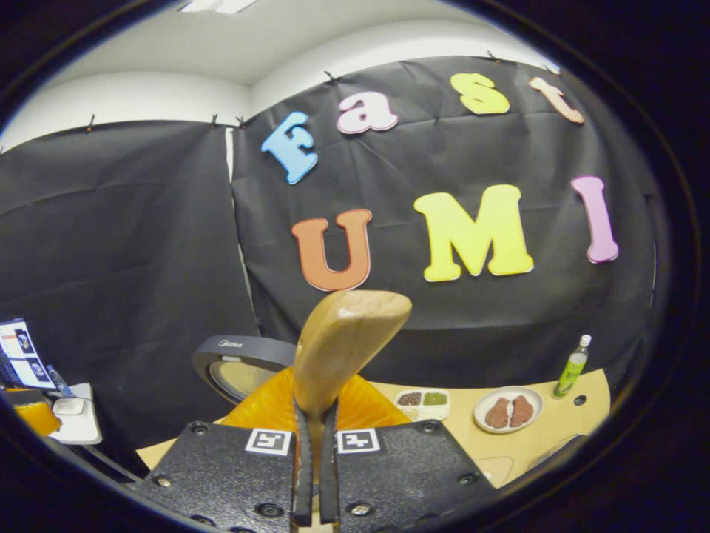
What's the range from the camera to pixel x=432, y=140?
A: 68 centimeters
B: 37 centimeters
A
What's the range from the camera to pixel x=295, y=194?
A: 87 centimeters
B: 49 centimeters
A
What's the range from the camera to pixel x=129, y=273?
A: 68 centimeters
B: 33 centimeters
A
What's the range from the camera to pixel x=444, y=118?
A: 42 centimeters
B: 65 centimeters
B
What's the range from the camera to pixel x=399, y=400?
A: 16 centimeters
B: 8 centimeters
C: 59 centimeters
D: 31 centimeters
C
